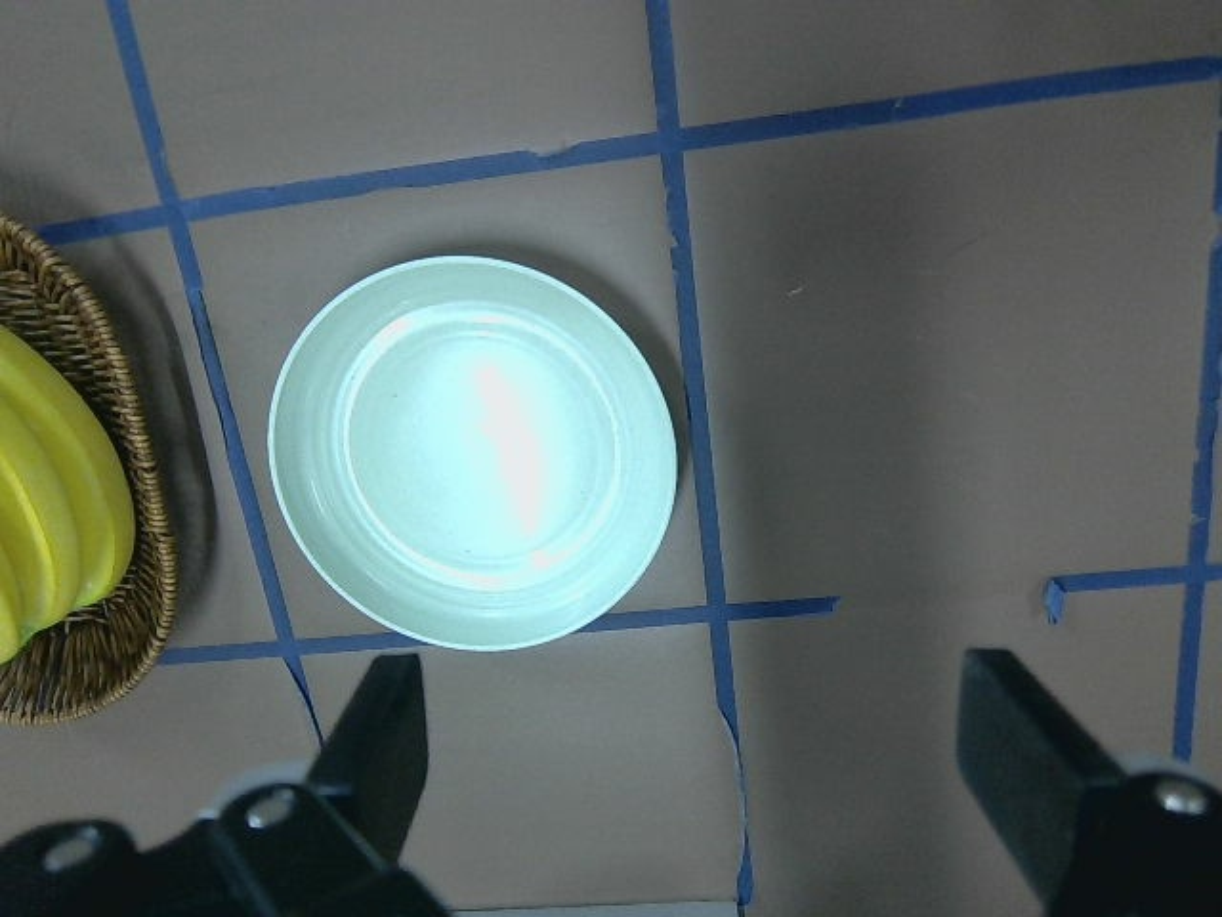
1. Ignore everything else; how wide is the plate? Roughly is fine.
Roughly 196 mm.
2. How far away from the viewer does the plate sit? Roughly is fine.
Roughly 440 mm.
